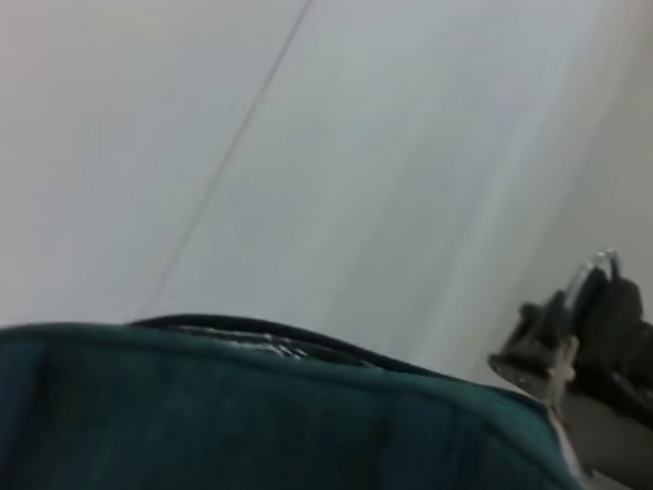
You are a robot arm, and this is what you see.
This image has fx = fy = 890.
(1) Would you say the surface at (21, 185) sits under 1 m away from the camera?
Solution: Yep.
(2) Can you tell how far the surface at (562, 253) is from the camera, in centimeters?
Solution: 151.2
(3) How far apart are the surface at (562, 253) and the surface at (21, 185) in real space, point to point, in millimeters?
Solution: 1147
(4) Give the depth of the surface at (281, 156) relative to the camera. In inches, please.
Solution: 29.0
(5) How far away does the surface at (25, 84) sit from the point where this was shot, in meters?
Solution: 0.493
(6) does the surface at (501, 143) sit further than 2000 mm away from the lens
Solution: Nope.
